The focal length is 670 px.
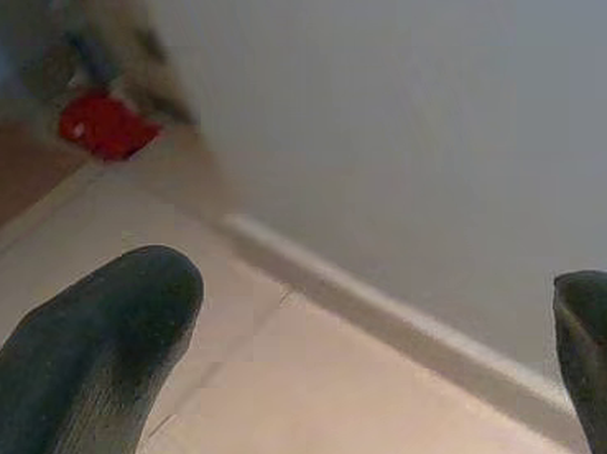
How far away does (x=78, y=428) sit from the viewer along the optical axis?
0.067 m

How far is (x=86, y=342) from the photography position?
0.072 metres

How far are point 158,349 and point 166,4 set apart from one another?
77.9 centimetres

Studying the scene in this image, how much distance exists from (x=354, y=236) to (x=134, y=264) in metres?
0.752

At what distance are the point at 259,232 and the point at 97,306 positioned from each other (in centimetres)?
95.2

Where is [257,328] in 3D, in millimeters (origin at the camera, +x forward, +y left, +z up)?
(998, 69, -151)

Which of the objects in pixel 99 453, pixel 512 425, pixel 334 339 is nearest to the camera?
pixel 99 453

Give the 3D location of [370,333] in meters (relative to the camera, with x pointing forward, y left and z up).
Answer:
(0.943, -0.095, -0.150)

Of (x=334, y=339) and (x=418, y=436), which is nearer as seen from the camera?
(x=418, y=436)

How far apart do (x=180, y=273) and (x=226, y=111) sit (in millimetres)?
775

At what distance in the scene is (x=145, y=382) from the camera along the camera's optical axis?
0.087 metres

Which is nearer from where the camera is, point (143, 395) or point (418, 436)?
point (143, 395)

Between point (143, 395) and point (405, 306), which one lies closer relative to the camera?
point (143, 395)

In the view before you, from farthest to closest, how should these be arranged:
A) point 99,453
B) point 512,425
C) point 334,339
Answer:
point 334,339
point 512,425
point 99,453

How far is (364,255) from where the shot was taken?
86.4cm

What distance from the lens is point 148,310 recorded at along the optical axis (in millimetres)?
87

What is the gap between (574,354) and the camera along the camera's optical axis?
9.4cm

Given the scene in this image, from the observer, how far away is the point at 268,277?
104.8cm

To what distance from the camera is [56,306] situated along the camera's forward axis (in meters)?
0.079

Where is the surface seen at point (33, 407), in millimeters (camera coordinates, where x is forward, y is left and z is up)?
(64, 26, -17)

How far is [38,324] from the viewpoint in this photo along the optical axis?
7.5 cm

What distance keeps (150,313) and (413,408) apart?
2.689 feet

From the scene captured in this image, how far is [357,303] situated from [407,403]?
0.152 m
